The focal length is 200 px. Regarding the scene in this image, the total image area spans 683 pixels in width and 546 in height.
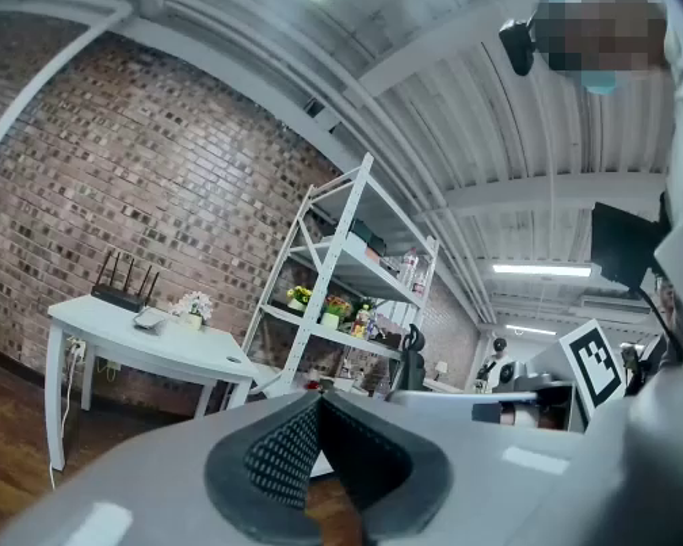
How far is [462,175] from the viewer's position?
6.837 feet

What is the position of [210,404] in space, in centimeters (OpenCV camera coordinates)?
(-87.1, 89.2, 104.4)

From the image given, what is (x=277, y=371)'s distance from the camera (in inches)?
50.54

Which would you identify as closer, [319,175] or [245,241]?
[245,241]

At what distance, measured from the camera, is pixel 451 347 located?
410.4 centimetres

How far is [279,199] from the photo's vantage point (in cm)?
141.3

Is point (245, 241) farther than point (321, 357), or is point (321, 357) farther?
point (321, 357)

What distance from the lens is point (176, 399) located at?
0.91 meters

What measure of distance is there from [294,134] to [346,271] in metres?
1.20

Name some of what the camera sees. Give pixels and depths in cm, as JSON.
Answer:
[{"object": "table", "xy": [142, 338], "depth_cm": 49.1}]

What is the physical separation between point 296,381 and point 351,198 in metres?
1.15

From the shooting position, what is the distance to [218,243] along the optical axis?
44.80 inches

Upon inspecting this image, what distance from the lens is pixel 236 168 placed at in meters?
1.19

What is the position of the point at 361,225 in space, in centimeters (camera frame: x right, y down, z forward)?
(10.7, -25.6, 109.3)

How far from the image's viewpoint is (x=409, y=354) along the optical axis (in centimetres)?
123.2

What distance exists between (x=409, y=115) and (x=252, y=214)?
1.69m

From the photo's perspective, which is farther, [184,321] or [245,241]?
[245,241]

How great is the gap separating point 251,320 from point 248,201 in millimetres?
821
